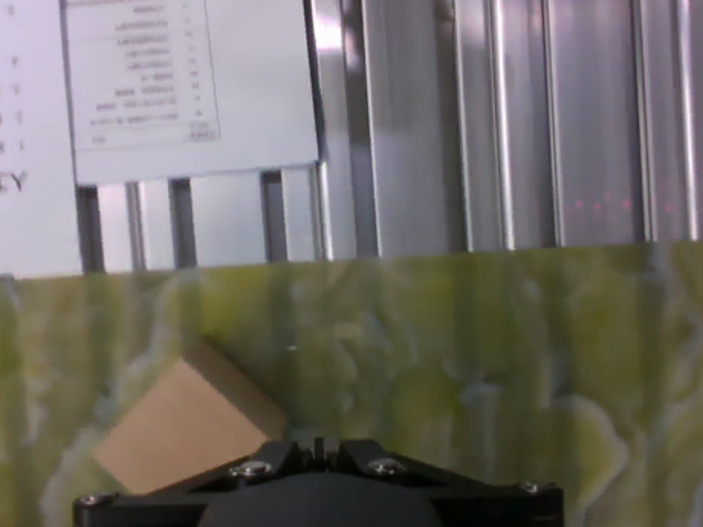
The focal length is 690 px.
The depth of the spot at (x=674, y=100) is 30.4 centimetres.
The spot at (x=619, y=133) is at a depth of 30.4 centimetres.
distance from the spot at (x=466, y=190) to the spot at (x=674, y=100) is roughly 9.8 centimetres
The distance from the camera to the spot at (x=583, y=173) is 30.4 centimetres.
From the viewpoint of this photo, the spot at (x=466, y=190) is 30.2 centimetres away.
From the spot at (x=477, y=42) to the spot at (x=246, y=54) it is 10.0 centimetres.
